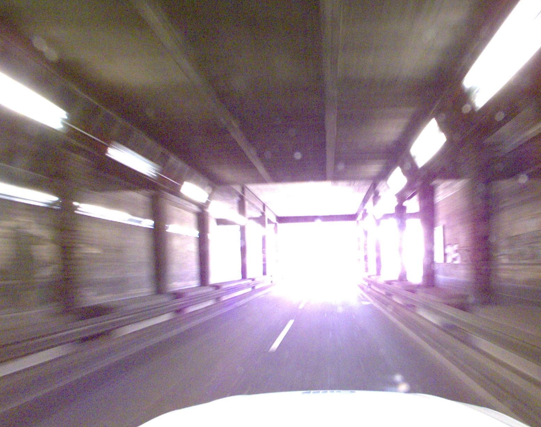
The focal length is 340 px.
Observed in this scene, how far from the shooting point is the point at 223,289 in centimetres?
1393

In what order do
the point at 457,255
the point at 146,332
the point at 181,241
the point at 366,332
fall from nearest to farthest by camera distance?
the point at 366,332, the point at 146,332, the point at 457,255, the point at 181,241

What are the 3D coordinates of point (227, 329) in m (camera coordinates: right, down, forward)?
(-1.02, 2.88, 8.34)

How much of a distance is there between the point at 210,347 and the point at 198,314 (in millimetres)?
4090

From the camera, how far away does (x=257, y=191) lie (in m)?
22.3

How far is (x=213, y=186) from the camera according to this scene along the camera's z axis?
46.2 feet

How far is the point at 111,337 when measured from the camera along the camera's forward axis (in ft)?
23.8

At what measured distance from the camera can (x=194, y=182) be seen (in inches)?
491

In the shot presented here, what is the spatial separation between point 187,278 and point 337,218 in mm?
14914

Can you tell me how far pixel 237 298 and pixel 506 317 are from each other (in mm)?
12220

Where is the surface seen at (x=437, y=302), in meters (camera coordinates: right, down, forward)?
(3.50, 1.81, 6.39)

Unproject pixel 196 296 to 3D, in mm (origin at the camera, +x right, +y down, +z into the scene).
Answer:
(-2296, 2678, 11131)

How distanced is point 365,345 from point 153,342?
465 centimetres

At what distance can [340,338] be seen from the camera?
658cm

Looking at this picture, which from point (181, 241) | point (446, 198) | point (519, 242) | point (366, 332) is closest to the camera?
point (366, 332)

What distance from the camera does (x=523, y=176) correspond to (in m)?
11.9

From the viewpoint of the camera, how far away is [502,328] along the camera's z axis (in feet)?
12.3

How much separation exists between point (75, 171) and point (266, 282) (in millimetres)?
17196

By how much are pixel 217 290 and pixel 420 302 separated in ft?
26.2

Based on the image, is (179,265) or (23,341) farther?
(179,265)

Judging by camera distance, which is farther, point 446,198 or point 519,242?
point 446,198

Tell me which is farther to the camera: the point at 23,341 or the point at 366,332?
the point at 366,332

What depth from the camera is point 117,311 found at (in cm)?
741
